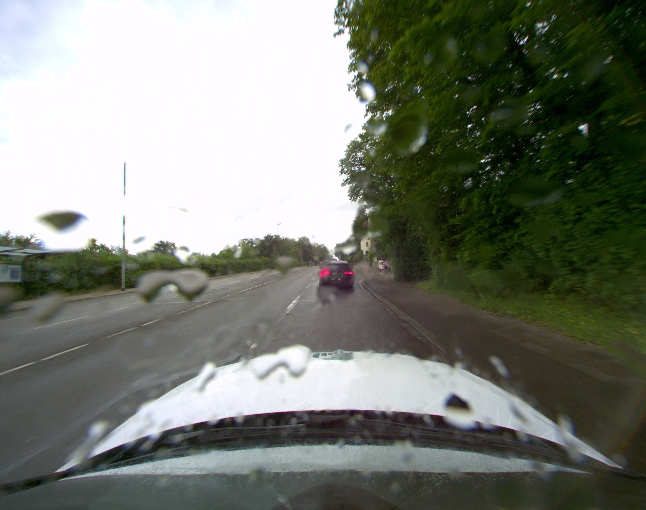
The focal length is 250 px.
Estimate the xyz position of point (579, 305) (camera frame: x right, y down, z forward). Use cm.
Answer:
(451, 88, 429)

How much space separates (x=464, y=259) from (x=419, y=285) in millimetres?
4312

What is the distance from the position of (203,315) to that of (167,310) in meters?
2.19

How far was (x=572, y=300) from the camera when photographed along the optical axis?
451 centimetres

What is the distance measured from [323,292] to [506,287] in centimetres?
775

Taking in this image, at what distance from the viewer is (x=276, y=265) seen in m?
58.5

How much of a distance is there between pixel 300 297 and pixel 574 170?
8813mm

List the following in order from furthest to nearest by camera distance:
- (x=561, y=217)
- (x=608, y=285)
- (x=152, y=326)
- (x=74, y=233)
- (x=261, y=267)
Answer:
(x=74, y=233), (x=261, y=267), (x=152, y=326), (x=561, y=217), (x=608, y=285)

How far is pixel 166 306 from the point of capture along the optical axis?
9644 millimetres

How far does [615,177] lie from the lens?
10.7 ft

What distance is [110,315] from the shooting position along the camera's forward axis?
8342 millimetres

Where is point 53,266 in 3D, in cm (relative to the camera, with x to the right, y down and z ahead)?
(-1610, 68, 1546)

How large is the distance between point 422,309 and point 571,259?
350 cm

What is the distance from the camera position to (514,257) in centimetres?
588

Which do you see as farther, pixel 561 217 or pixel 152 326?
pixel 152 326

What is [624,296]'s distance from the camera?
10.4 ft

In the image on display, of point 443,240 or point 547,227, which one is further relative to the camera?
point 443,240

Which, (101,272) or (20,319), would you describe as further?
(101,272)

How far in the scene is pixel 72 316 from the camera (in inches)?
347

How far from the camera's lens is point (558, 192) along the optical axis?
4201 millimetres

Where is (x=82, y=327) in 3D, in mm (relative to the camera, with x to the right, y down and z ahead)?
(-6275, 1880, 6726)

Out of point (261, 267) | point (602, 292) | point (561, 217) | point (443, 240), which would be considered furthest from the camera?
point (261, 267)

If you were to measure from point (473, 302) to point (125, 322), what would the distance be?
9.43m
